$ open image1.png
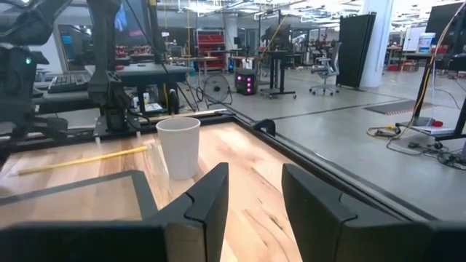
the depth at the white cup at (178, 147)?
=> Around 425 mm.
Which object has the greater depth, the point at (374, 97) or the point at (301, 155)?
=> The point at (374, 97).
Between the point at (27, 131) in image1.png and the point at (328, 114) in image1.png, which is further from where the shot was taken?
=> The point at (328, 114) in image1.png.
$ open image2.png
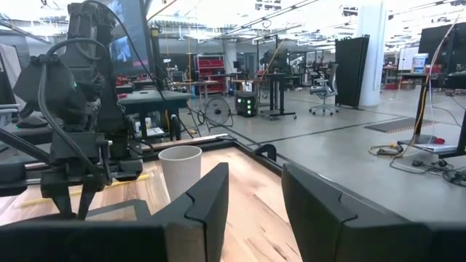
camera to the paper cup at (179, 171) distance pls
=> Around 425 mm.
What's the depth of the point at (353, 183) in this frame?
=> Around 2226 mm.
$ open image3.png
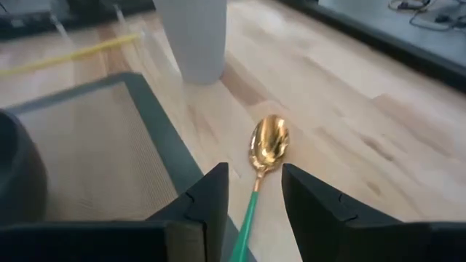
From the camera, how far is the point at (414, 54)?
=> Around 293 mm.
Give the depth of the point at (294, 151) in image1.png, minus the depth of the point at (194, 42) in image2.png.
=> -4800 mm.
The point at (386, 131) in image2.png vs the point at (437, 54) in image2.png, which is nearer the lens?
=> The point at (437, 54) in image2.png.
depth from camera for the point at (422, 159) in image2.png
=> Around 2704 mm.
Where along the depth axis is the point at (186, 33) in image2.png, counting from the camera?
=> Around 5175 mm.
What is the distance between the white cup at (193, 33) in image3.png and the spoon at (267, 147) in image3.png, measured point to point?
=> Around 138 mm.
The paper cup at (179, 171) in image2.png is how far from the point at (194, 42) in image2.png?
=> Around 5402 mm.
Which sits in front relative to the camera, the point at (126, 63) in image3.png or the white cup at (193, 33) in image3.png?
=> The white cup at (193, 33) in image3.png.
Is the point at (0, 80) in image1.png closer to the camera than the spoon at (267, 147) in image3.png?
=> No.
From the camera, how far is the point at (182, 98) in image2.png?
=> Around 1164 mm.
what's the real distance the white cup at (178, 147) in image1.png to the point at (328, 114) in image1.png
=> Around 3683 mm.
